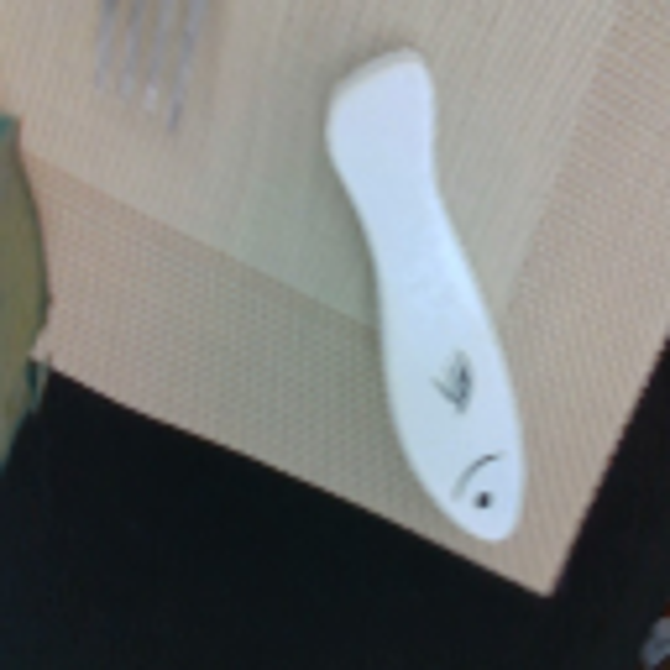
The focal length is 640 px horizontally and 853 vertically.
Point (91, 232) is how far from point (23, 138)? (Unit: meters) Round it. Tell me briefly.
It comes to 0.02 meters.
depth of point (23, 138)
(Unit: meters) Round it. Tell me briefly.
0.16 meters.
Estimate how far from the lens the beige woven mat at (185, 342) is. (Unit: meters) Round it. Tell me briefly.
It's roughly 0.17 meters from the lens.
